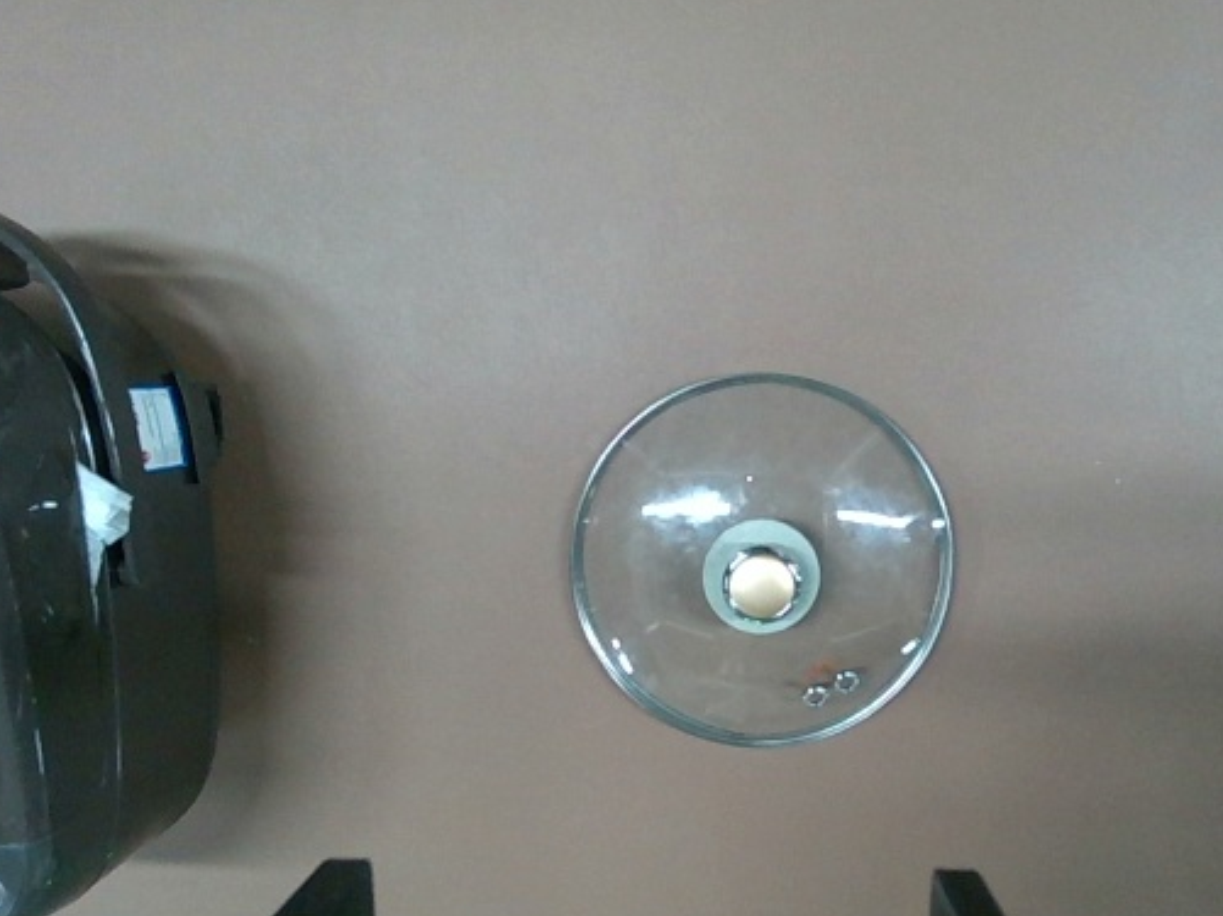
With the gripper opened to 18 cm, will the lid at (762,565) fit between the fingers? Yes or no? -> no
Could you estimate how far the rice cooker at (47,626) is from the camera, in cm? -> 45.2 cm.
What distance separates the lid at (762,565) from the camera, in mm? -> It's about 547 mm away.
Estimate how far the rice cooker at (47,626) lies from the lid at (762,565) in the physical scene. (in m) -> ~0.364 m
